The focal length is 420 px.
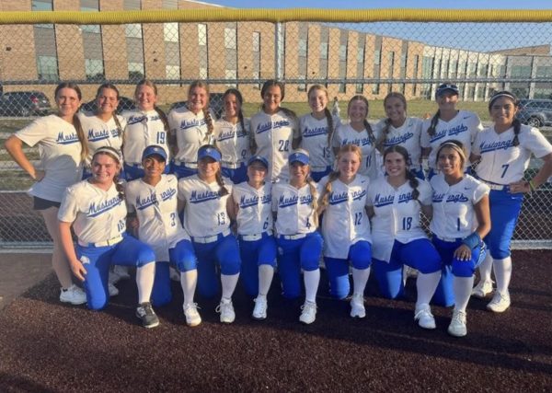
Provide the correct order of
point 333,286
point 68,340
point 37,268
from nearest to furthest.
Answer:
point 68,340 → point 333,286 → point 37,268

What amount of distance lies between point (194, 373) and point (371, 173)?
262 cm

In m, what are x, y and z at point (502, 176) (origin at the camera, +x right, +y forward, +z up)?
(2.03, 3.75, 0.18)

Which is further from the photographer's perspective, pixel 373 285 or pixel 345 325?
pixel 373 285

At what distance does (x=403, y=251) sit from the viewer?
3.73 m

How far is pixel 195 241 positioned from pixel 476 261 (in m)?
2.45

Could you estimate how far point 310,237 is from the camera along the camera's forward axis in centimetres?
388

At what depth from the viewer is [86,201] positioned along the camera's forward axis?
3596mm

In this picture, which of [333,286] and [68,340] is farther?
[333,286]

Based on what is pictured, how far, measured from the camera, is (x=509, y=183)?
147 inches

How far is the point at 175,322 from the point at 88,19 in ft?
10.4

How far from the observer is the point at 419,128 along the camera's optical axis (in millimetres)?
4238

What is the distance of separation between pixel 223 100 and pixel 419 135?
201 centimetres

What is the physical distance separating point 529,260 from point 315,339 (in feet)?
10.1

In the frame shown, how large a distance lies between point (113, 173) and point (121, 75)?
63.6 ft

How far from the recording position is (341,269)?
3.93m

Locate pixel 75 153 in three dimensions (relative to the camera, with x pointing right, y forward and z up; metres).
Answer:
(-1.84, 3.87, 0.40)

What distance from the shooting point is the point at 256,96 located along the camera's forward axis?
1719cm

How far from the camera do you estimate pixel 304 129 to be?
4.31 m

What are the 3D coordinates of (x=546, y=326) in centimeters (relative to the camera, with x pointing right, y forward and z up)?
(228, 355, -110)

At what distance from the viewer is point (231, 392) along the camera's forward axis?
2.74 m

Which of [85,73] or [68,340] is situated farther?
[85,73]

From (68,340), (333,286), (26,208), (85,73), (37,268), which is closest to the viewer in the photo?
(68,340)
